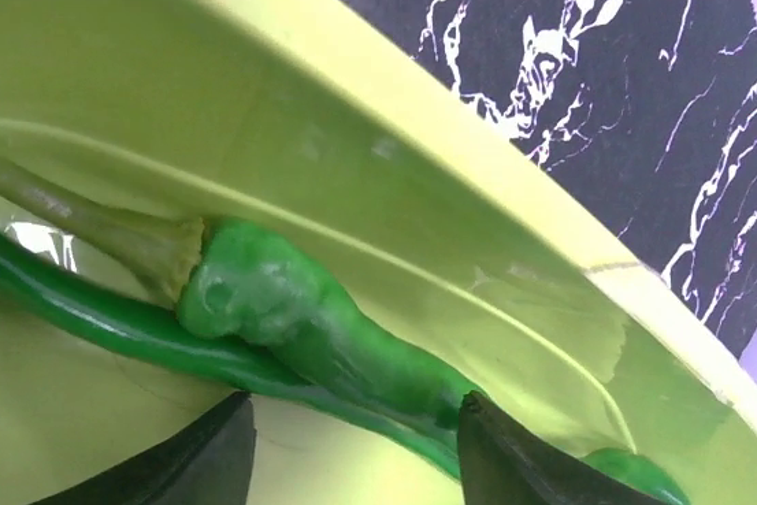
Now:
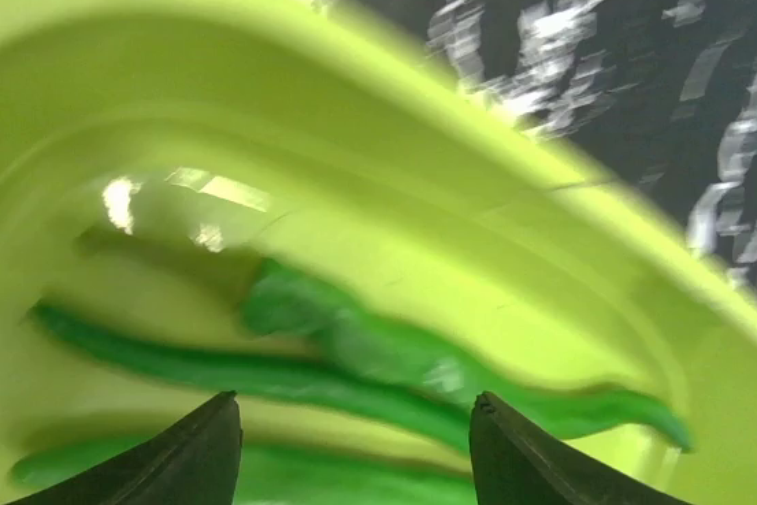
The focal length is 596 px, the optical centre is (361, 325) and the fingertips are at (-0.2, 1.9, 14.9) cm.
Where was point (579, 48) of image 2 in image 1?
[560, 77]
